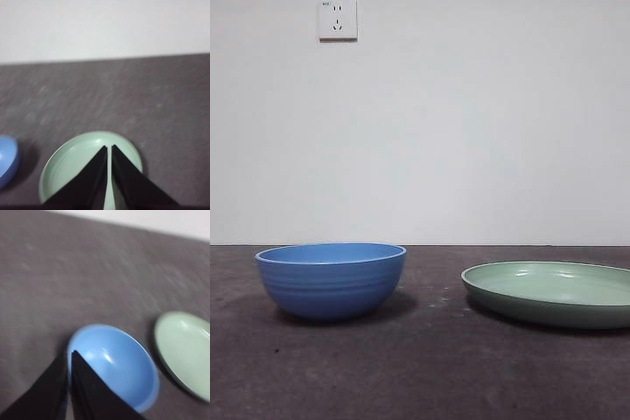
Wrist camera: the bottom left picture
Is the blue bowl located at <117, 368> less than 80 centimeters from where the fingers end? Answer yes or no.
yes
